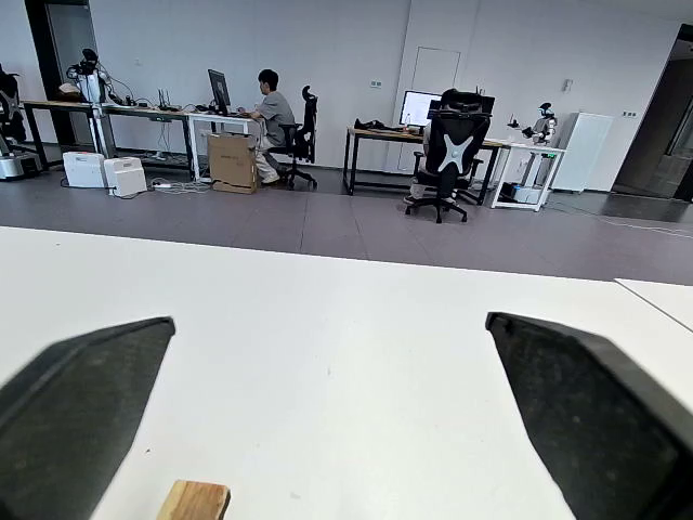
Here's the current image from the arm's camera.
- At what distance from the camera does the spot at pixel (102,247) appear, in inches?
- Estimated at 13.4 in.
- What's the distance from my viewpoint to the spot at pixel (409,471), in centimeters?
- It's about 16.4 cm away.
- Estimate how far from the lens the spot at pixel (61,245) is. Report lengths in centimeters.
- Around 33.6 cm.
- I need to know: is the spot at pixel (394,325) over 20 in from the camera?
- Nope
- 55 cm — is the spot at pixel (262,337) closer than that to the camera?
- Yep
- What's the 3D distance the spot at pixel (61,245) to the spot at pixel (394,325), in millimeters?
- 346 mm
